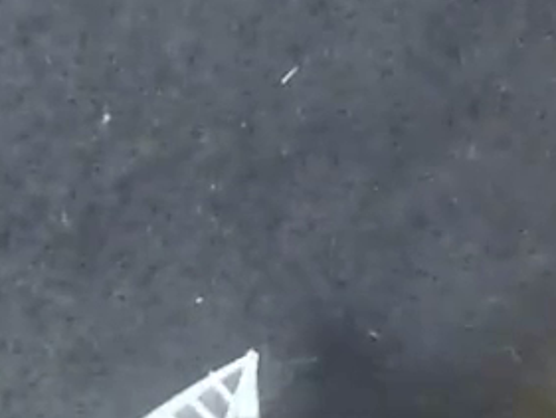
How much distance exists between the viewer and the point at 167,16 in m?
0.126

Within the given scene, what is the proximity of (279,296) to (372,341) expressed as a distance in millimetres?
16

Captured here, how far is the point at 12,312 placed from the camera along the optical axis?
0.134m

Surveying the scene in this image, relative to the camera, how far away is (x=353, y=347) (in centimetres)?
13.4

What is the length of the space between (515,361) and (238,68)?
2.35 inches

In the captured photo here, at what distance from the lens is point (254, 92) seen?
0.128 meters

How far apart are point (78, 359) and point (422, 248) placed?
0.175 feet

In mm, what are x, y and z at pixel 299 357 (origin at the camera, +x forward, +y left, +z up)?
(134, -3, -22)

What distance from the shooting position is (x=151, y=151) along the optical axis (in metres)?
0.130

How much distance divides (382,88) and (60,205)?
0.049 metres

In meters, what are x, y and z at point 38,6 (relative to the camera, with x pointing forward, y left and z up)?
(0.127, 0.032, 0.027)

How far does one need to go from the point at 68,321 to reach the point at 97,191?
0.065 feet

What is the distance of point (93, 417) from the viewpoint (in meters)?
0.137

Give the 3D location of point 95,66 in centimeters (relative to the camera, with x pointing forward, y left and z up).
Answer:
(12.8, 2.5, 1.9)

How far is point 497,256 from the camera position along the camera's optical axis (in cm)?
13.1

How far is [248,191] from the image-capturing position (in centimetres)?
13.0

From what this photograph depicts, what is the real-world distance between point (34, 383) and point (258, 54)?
5.8cm

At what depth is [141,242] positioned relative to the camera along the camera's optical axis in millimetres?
132
